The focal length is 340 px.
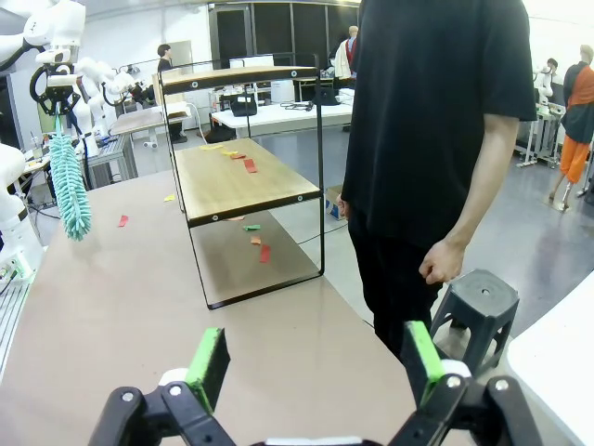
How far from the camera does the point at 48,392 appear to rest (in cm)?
35.4

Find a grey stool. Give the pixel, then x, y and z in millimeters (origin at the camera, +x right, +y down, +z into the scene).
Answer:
(483, 297), at (674, 232, 1069)

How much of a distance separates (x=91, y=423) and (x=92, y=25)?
6.278 meters

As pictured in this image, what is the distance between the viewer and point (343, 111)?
2138 mm

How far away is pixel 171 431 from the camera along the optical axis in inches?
3.61

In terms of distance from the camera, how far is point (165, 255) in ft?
2.187

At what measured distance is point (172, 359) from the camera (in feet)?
1.411

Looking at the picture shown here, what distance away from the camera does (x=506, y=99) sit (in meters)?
0.432

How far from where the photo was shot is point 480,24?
0.413 meters

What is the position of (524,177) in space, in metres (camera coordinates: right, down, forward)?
(2.639, -0.657, 3.212)

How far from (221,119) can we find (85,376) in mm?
1940

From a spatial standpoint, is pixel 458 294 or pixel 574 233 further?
pixel 574 233

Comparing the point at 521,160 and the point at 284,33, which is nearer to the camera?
the point at 521,160

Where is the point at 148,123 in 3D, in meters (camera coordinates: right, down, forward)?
(-1.025, -0.763, 2.069)

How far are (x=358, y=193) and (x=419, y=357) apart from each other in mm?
693

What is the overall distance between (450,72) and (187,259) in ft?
1.979

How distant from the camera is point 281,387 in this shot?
389 millimetres

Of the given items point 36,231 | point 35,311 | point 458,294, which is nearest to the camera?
point 35,311
